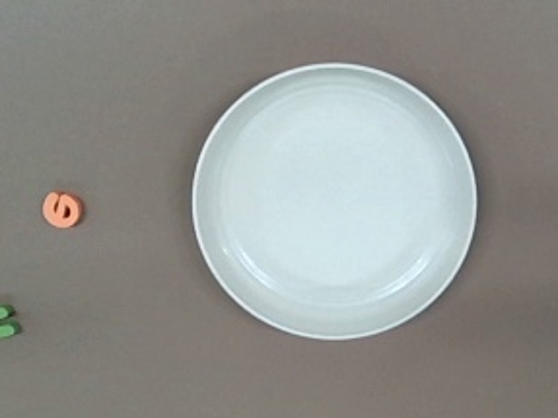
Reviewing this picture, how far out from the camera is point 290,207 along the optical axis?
0.548m

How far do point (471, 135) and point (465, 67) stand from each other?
0.158 feet

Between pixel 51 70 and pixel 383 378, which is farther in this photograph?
pixel 383 378

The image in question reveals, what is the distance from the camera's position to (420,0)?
0.509 m

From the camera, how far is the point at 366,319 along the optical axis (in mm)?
553

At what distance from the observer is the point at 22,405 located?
2.017 ft

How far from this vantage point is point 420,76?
1.710 feet

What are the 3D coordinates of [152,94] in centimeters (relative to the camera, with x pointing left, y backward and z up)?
(8.7, -54.3, 8.0)

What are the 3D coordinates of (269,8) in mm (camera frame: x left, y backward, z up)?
(5, -520, 137)

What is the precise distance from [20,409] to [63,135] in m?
0.225

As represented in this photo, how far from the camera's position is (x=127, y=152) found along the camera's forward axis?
1.820 feet

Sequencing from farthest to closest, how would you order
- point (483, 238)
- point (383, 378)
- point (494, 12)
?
point (383, 378) → point (483, 238) → point (494, 12)

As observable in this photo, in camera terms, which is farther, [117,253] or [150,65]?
[117,253]

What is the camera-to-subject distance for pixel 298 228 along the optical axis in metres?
0.552

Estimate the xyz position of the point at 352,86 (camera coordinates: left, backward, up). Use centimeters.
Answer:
(-5.2, -51.7, 8.4)

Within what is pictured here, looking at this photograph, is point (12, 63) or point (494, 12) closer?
point (494, 12)

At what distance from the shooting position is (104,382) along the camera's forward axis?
60.3cm

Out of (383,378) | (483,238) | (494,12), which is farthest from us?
(383,378)

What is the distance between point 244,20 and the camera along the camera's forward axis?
524 mm

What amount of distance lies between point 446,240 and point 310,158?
11.4cm

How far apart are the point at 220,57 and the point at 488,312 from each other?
272 mm

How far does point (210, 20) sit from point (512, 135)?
22.6 centimetres

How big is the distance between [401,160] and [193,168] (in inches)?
5.88
